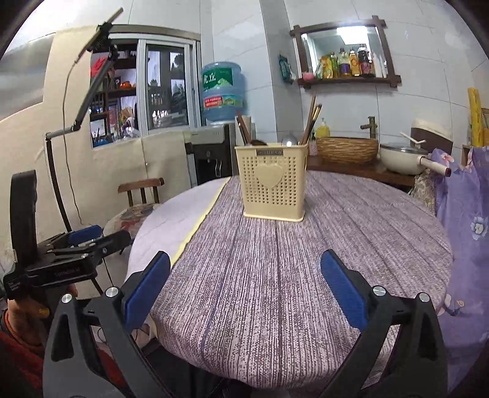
Side to side, the width of the cream perforated plastic utensil holder is about 5.2 inches.
